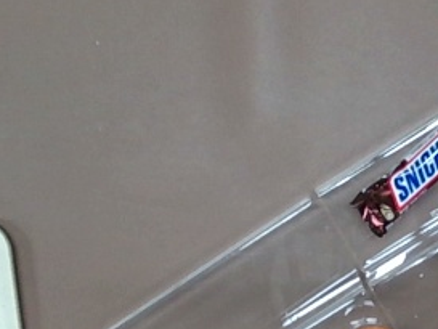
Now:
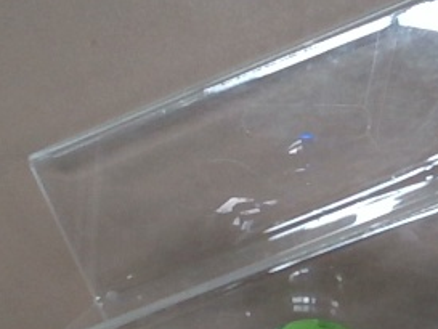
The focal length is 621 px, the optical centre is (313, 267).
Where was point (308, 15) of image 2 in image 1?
[227, 232]
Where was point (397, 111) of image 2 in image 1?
[286, 273]
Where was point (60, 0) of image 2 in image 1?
[95, 250]
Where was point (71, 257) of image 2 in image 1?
out of view
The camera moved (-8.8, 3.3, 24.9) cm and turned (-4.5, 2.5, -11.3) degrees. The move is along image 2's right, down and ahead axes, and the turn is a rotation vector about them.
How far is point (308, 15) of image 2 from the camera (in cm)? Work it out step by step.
In image 1: (227, 232)
Lens distortion: small
With the camera's turn undone = (227, 232) rotated by (4.5, -2.5, 11.3) degrees = (212, 163)
Shift in y = 163 - 15 = 148 px
Pixels from centre = 163 - 267 = -104 px
Depth = (focal length × move down - pixels from centre × move ahead) / shift = (621 × 3.3 - (-104) × 24.9) / 148 = (2049.3 - (-2589.6)) / 148 = 4638.9 / 148 = 31.3 cm
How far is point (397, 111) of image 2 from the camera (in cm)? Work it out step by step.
In image 1: (286, 273)
Lens distortion: small
With the camera's turn undone = (286, 273) rotated by (4.5, -2.5, 11.3) degrees = (263, 216)
Shift in x = 263 - 397 = -134 px
Pixels from centre = 263 - 313 = -50 px
Depth = (focal length × move right - pixels from centre × move ahead) / shift = (621 × (-8.8) - (-50) × 24.9) / (-134) = (-5464.8 - (-1245)) / (-134) = -4219.8 / (-134) = 31.5 cm
